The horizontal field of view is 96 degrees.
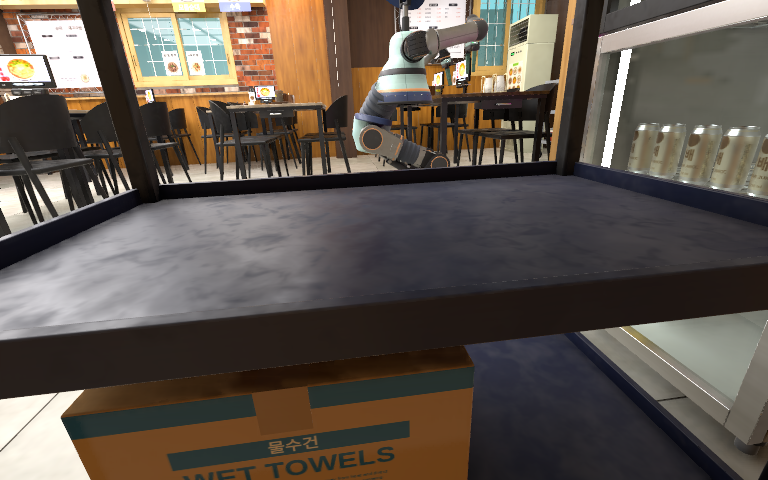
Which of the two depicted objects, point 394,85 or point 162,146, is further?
point 162,146

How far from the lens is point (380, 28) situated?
4.948 meters

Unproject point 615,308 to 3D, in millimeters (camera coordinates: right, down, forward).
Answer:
(147, 43, 219)

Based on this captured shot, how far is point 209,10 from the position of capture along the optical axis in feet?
15.103

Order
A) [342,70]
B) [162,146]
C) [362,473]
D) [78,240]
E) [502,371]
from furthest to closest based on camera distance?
1. [342,70]
2. [162,146]
3. [502,371]
4. [78,240]
5. [362,473]

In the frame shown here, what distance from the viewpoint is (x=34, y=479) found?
0.674m

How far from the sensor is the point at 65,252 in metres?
0.364

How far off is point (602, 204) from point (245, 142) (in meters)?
2.884

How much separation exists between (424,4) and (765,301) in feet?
18.901

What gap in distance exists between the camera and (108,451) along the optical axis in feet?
0.998

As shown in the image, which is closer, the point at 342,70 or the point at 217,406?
the point at 217,406

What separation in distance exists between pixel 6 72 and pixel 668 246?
3.182 meters

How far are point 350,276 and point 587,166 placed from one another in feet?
1.724

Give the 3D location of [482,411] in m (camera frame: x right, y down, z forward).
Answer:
(0.154, 0.269, 0.540)

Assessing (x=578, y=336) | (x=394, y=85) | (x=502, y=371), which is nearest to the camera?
(x=502, y=371)

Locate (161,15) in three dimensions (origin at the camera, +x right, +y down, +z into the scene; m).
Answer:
(-2.949, -2.975, 4.570)

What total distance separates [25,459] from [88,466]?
679mm

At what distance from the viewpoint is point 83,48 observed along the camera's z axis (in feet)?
14.972

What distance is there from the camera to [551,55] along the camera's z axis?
4.570 meters

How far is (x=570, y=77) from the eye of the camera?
0.599 metres

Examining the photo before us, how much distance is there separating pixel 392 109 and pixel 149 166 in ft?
4.393

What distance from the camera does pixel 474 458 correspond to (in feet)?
1.537

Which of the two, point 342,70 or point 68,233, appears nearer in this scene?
point 68,233
